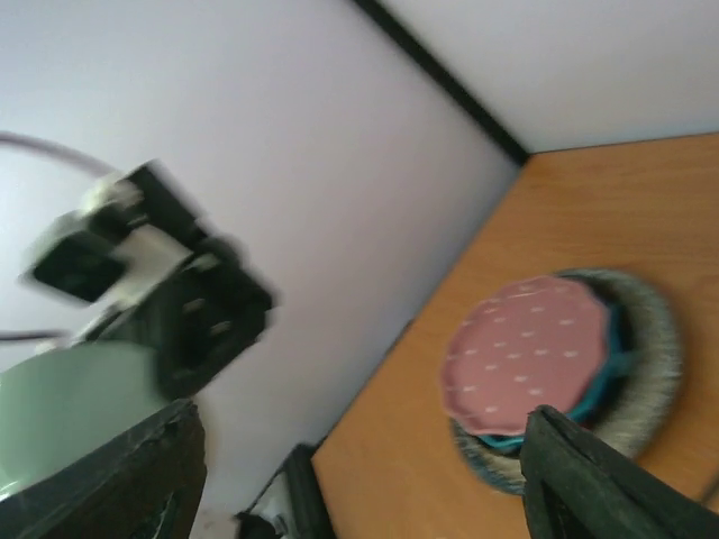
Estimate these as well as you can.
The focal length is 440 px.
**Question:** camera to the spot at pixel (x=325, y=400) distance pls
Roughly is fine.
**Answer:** About 88 cm.

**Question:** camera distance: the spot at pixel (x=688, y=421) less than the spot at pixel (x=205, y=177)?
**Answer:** Yes.

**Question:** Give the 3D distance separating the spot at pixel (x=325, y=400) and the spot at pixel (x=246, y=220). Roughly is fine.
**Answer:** About 39 cm.

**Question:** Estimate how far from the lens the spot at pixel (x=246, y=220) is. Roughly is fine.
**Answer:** About 78 cm.

